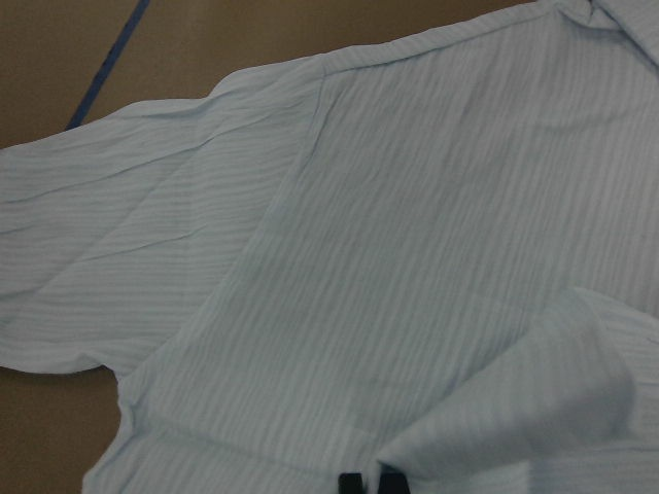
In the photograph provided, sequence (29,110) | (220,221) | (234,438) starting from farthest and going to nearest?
(29,110) > (220,221) > (234,438)

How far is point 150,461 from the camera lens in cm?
23.7

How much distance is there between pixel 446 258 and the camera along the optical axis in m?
0.238

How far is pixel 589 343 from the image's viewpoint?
0.198 meters

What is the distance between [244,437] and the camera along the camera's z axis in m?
0.227

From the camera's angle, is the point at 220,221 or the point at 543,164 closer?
the point at 543,164

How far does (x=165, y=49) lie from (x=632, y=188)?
30.0 cm

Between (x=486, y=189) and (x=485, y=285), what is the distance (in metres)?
0.051

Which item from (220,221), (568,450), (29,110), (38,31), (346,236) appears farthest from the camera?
(38,31)

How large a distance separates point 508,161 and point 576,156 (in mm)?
33

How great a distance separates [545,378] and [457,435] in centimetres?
4.3

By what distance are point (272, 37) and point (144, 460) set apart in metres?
0.261

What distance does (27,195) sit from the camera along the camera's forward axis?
315 millimetres

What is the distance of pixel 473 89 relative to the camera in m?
0.265

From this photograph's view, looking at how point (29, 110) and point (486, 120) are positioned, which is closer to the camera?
point (486, 120)

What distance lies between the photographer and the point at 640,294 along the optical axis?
0.703 feet

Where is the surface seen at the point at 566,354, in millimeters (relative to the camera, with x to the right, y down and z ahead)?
(98, 45, 198)

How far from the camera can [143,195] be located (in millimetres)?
294

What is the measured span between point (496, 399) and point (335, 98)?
0.188m

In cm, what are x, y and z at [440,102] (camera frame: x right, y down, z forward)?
(6.2, -8.1, 26.8)

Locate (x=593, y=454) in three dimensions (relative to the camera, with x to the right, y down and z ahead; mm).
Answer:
(105, 84, 190)

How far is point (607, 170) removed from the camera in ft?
0.771
